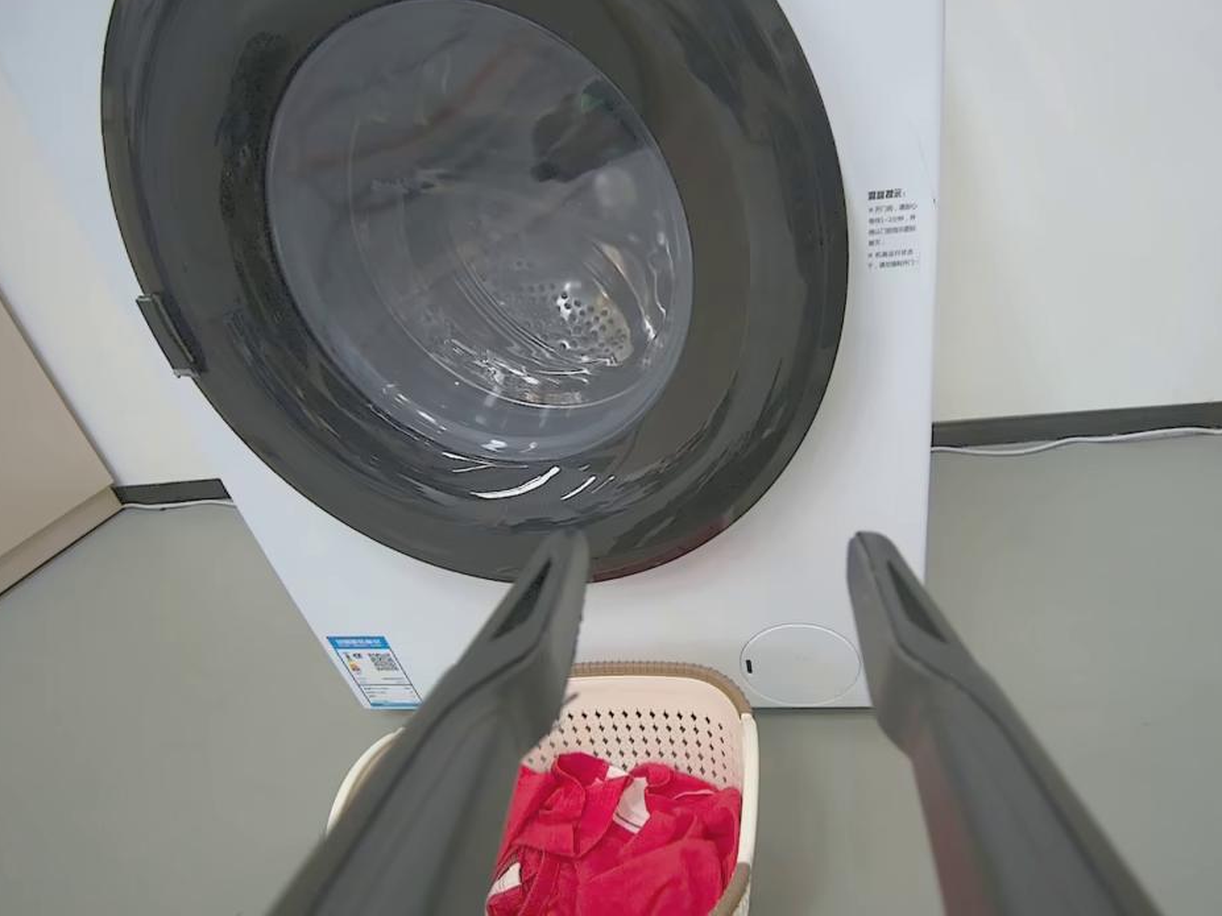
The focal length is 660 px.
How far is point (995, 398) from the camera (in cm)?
110.5
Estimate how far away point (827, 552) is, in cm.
55.4
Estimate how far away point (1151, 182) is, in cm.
90.1
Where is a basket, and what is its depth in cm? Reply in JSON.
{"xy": [663, 713], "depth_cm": 59.7}
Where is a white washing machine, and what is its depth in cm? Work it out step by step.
Location: (523, 199)
Edges: (156, 337), (931, 337)
Span in the image = 931 - 156 = 775 px
Actual span: about 57.9 cm
Distance = focal length * actual span / span in the image = 660 * 57.9 / 775 = 49.3 cm
